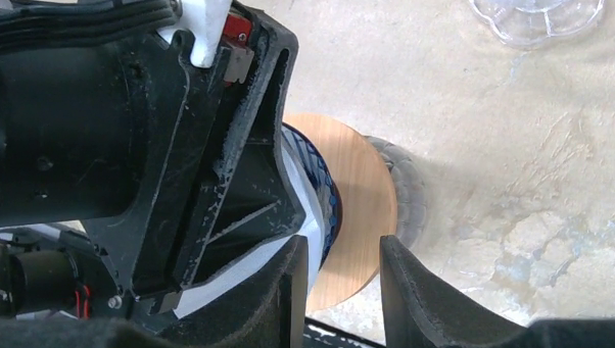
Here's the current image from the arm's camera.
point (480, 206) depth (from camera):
31.9 centimeters
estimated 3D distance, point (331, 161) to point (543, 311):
18.6 centimeters
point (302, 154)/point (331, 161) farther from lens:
point (331, 161)
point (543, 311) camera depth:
29.2 centimeters
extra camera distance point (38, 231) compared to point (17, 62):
42.0 centimeters
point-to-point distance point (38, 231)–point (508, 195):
50.2 centimeters
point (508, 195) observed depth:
31.0 centimeters
